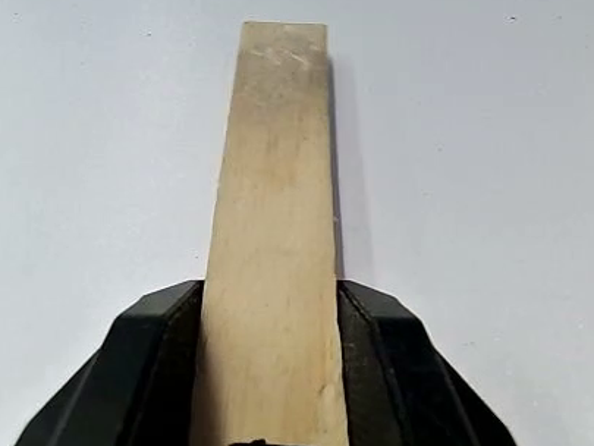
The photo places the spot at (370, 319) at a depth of 7.4 cm.
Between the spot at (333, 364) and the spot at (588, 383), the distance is 6.2 cm.
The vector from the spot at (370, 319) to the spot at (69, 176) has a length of 9.8 cm.
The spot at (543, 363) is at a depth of 10.3 cm.
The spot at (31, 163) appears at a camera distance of 12.9 cm.
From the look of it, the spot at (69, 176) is 12.7 cm from the camera.
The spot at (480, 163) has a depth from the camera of 13.8 cm.
